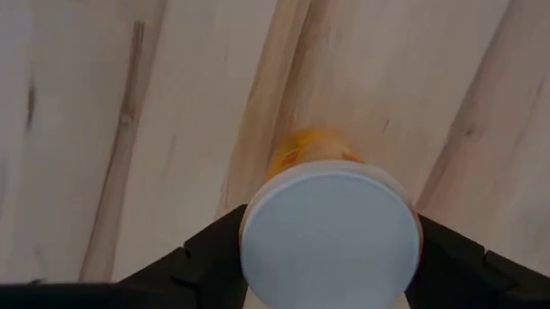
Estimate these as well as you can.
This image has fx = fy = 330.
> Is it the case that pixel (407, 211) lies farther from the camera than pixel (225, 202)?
No.
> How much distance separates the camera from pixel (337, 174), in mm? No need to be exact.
76 millimeters.
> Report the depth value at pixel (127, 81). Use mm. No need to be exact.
158 millimeters.
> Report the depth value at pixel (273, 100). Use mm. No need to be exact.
160 millimeters.
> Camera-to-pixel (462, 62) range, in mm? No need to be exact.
155 millimeters.
